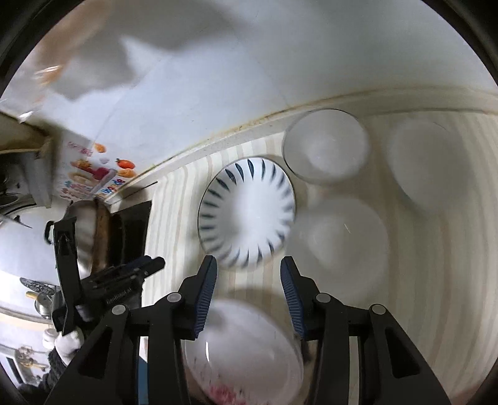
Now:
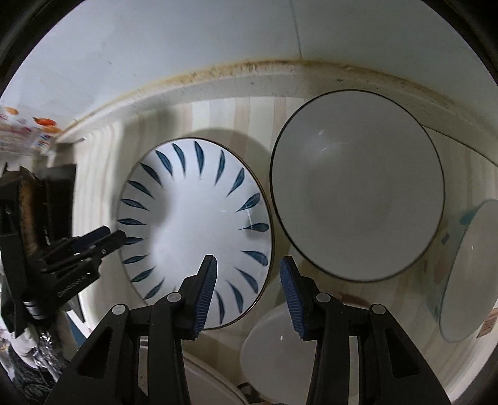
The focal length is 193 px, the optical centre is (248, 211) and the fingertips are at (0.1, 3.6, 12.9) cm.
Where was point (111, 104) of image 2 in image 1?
[187, 150]
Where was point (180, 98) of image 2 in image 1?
[234, 142]
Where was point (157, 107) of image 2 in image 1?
[220, 149]
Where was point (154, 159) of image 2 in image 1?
[224, 176]
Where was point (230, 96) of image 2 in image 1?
[261, 136]
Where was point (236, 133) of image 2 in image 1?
[268, 155]
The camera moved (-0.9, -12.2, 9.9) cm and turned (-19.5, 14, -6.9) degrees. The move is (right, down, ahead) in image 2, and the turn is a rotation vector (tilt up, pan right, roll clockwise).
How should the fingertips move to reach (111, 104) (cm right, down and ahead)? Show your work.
In image 1: (187, 150)
Lens distortion: too large to triangulate
Depth ≈ 17.0 cm
Right of the camera ≈ -17.5 cm
Down from the camera ≈ -13.6 cm
From the fingertips = (right, down, depth) - fingertips = (-17.5, -13.6, 17.0) - (0.1, 3.6, 12.9) = (-17.6, -17.2, 4.1) cm
Between the fingers? no
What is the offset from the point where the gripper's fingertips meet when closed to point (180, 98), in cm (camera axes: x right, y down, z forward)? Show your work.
In image 1: (234, 142)
Lens distortion: too large to triangulate
Depth ≈ 16.3 cm
Right of the camera ≈ -7.0 cm
Down from the camera ≈ -11.5 cm
From the fingertips = (right, down, depth) - fingertips = (-7.0, -11.5, 16.3) - (0.1, 3.6, 12.9) = (-7.1, -15.1, 3.4) cm
Between the fingers? no
